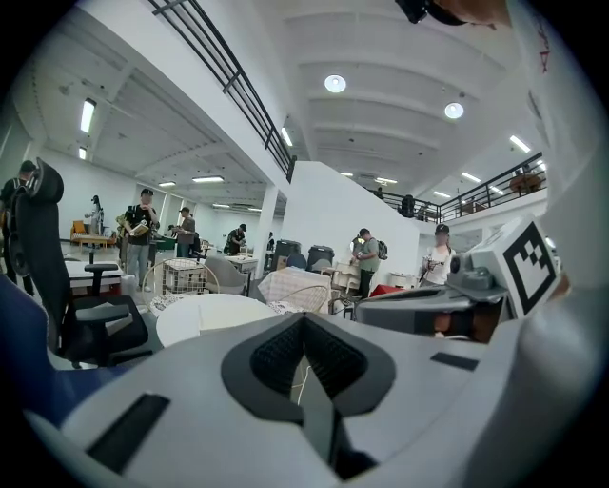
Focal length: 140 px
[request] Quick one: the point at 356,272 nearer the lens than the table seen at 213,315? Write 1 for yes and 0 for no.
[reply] 0
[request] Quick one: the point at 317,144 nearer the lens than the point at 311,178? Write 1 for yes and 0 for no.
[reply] 0
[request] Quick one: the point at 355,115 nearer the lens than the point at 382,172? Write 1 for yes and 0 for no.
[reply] 1
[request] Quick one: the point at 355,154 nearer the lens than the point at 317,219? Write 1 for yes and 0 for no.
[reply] 0
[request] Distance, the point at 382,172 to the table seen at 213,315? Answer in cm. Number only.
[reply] 889
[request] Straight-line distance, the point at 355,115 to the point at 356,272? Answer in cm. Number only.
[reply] 520
